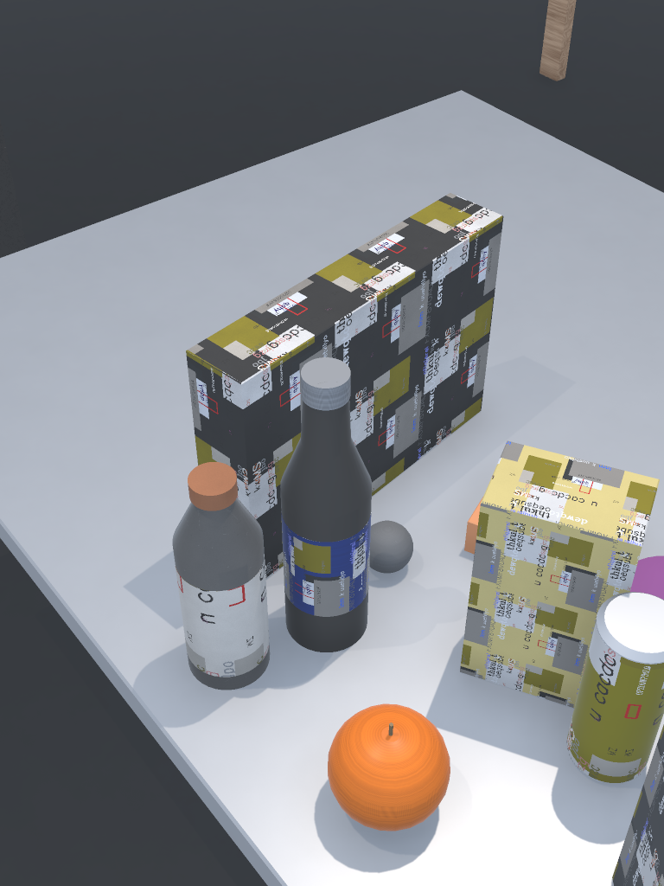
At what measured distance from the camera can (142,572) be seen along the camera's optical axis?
87.1 centimetres

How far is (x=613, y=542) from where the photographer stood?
0.669 metres

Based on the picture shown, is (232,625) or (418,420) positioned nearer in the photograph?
(232,625)

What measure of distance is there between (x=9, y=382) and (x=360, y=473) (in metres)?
0.453

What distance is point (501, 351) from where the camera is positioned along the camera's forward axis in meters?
1.078

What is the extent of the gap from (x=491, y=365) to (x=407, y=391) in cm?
19.2

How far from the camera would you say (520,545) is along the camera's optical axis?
0.700 meters

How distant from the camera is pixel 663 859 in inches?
23.03

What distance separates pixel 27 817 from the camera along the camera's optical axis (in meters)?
1.443

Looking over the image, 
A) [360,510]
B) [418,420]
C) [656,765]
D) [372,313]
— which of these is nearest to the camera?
[656,765]

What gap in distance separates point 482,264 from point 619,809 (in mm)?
414

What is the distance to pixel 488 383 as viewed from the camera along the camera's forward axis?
1.042 metres

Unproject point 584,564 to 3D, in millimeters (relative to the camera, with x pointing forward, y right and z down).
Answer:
(689, 153, 74)

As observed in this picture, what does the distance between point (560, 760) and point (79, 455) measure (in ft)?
1.544

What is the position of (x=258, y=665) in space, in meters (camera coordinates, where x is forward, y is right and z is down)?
(0.790, -0.051, 0.154)

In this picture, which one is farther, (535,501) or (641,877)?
(535,501)

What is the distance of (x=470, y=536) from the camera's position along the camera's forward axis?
87.4cm

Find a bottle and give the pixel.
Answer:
(326, 517)
